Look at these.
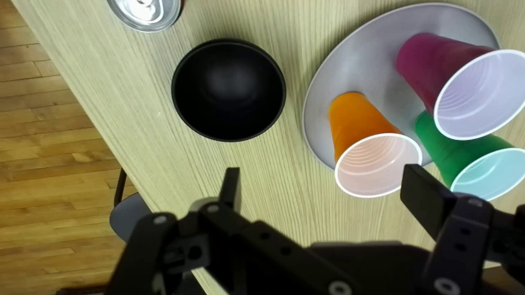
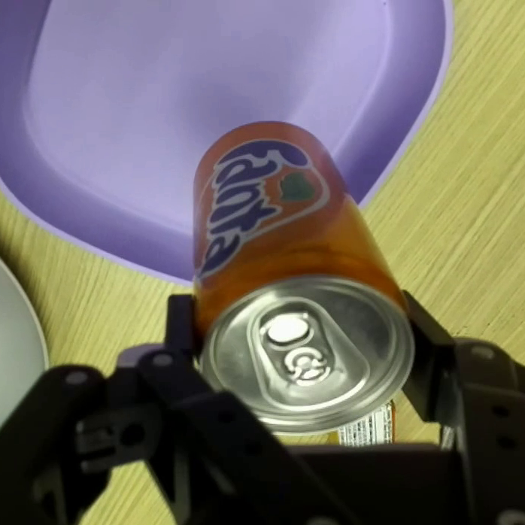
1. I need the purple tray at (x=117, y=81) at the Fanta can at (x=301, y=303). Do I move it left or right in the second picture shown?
Right.
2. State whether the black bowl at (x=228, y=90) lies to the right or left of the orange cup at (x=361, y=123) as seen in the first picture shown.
Left.
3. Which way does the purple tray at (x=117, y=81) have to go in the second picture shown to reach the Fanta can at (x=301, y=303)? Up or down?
Down.
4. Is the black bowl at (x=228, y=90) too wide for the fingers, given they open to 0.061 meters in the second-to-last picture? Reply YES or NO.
YES.
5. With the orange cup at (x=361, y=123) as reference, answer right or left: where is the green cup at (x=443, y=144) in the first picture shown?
Right.
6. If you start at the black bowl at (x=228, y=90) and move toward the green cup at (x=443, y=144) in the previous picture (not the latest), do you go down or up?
Down.
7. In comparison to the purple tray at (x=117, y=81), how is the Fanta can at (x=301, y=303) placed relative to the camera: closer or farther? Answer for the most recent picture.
Closer.
